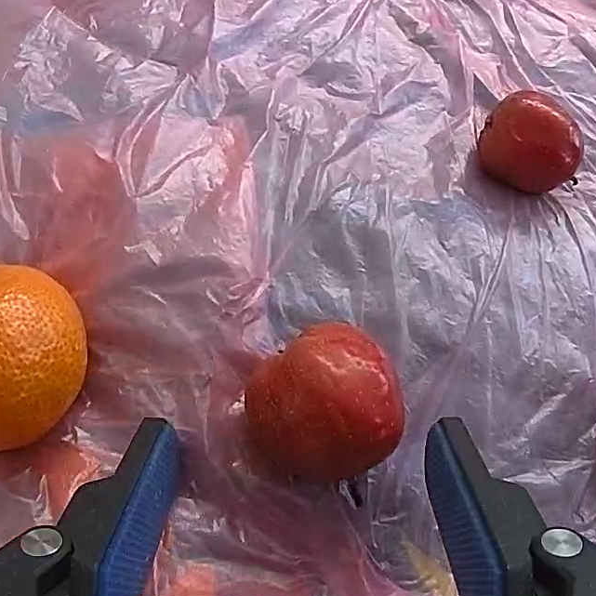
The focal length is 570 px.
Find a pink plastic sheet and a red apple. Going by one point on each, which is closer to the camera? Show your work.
Pink plastic sheet: pixel (218, 125), depth: about 16.3 cm
Red apple: pixel (327, 414), depth: about 11.3 cm
Comparison: 11.3 < 16.3
Closer: red apple
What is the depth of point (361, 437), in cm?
11.4
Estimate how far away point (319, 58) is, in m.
0.189
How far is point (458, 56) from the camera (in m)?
0.207
